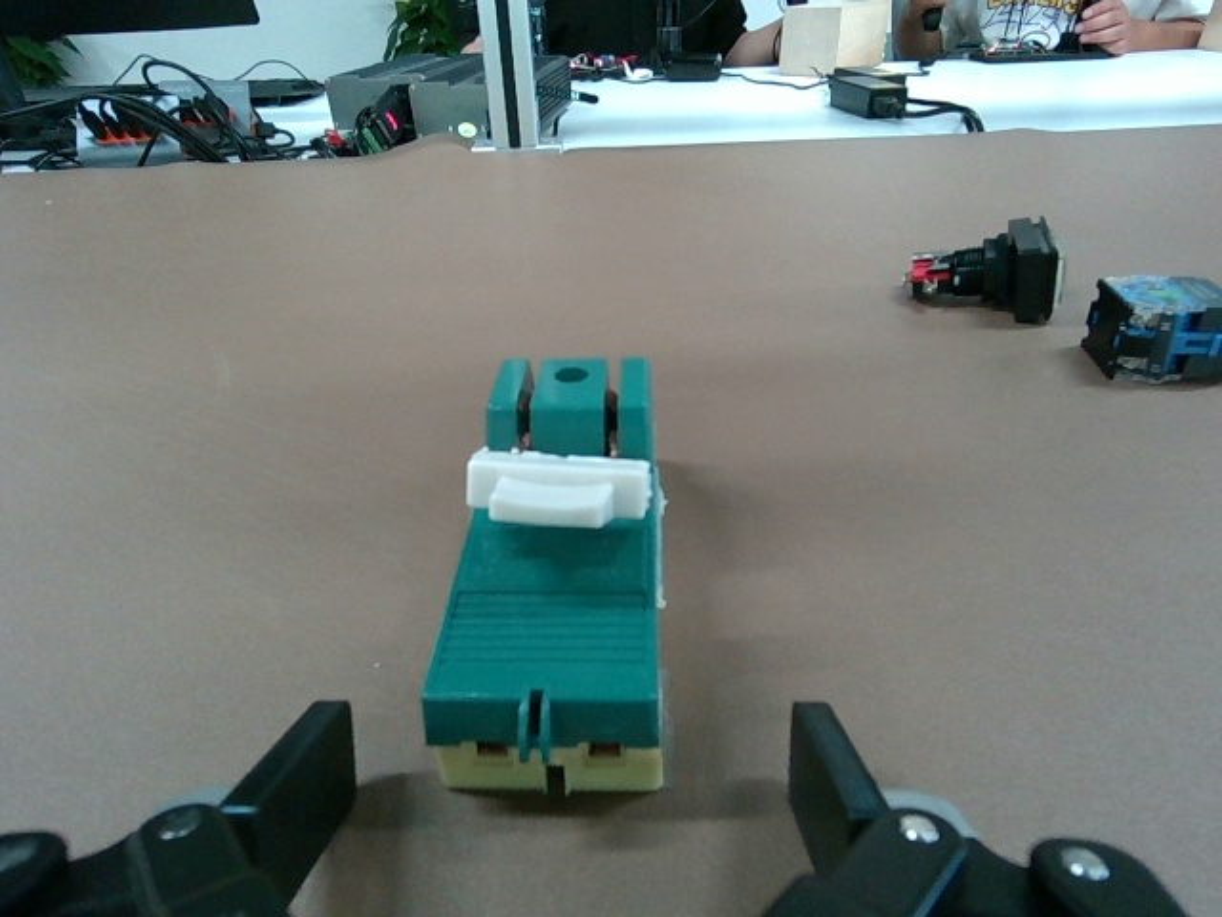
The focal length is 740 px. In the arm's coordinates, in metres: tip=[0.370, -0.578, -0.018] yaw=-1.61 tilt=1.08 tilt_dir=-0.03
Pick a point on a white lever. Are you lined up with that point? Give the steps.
White lever: at (548, 486)
Going straight down, the gripper lands at: (570, 746)
Offset right in the image ≈ -0.002 m
Offset up in the image ≈ 0.020 m
Image right, in the arm's axes = (cos(yaw), sin(yaw)) = (cos(-1.61), sin(-1.61)) = (-0.039, -0.999)
Image up, in the arm's axes = (-sin(yaw), cos(yaw)) = (0.999, -0.039)
Move = offset right × image right + offset up × image up = -0.002 × (-0.039, -0.999) + 0.020 × (0.999, -0.039) = (0.020, 0.001) m
Goal = tip + move = (0.370, -0.578) + (0.020, 0.001) = (0.390, -0.577) m
Distance to move = √(0.020² + 0.001²) = 0.02002 m
Lined up (within 0.02 m)? 0.02002 ≥ 0.02, so no
